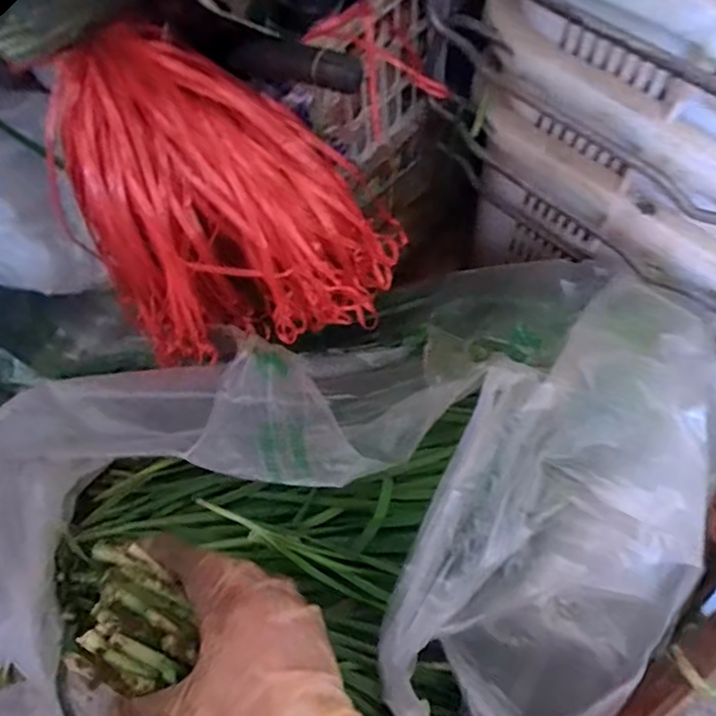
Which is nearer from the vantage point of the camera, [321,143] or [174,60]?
[174,60]

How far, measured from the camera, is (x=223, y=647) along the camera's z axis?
258 millimetres

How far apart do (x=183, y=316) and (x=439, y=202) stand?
47.5cm

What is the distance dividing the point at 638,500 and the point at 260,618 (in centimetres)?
20.2

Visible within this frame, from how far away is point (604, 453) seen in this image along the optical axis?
0.318m

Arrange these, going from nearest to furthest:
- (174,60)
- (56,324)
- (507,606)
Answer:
(507,606), (174,60), (56,324)

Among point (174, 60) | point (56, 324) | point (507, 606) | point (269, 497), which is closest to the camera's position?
point (507, 606)

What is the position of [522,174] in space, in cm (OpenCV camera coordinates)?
(13.8, -15.5, 50.8)

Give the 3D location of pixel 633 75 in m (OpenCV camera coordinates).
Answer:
(0.188, -0.193, 0.411)

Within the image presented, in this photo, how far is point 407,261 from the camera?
2.775ft

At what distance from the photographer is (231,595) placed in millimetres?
274

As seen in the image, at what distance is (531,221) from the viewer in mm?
588

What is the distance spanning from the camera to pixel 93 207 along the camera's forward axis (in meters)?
0.457

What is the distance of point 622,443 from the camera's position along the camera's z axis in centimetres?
32.1

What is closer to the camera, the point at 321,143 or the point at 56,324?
the point at 321,143

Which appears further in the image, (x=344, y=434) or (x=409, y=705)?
(x=344, y=434)

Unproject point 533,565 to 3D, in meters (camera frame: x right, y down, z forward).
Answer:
(0.099, 0.117, 0.341)

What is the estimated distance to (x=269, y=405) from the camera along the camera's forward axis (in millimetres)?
429

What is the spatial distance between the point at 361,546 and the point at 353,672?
0.134 m

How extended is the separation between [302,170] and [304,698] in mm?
313

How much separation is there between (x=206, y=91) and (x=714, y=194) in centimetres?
34.5

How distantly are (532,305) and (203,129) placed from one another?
291 millimetres

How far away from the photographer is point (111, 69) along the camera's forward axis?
398mm
